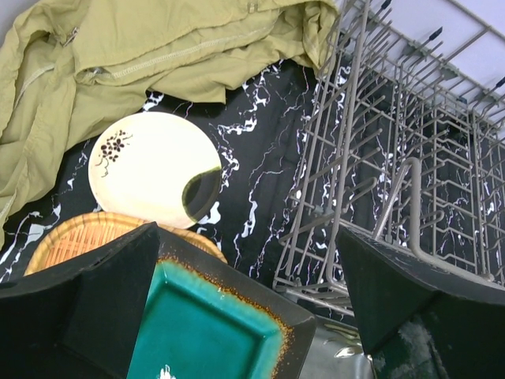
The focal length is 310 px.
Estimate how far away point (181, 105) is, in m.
0.427
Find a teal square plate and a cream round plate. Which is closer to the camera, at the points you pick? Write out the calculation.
Teal square plate: pixel (213, 324), depth: about 31.2 cm
Cream round plate: pixel (155, 169), depth: about 37.7 cm
Compare the depths: 31.2 < 37.7
Closer to the camera: teal square plate
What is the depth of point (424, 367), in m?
0.077
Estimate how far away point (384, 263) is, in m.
0.098
